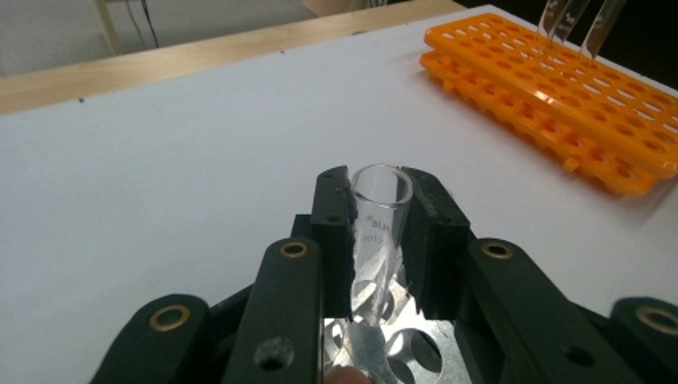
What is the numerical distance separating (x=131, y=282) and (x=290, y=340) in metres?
0.183

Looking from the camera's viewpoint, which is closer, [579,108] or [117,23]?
[579,108]

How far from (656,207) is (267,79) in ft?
1.198

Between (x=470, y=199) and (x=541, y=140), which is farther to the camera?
(x=541, y=140)

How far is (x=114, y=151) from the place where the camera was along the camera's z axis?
0.261 meters

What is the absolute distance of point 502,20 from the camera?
402 mm

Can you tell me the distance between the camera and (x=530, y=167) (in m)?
0.302

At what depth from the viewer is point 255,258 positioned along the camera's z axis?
0.214 meters

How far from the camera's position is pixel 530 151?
317 mm

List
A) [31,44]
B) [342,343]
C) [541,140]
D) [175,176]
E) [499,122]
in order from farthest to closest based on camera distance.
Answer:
[31,44], [499,122], [541,140], [175,176], [342,343]

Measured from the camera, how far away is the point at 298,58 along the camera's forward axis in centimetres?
38.7

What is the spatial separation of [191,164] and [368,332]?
0.700 ft

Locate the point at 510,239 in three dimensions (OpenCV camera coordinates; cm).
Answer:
(12.3, 3.4, 24.7)

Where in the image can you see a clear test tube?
(379, 232)

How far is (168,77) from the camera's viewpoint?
1.203 ft

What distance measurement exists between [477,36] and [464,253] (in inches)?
14.09

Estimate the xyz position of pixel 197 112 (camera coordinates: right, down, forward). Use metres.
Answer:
(-0.124, -0.070, 0.303)

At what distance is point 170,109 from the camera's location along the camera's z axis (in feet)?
0.992
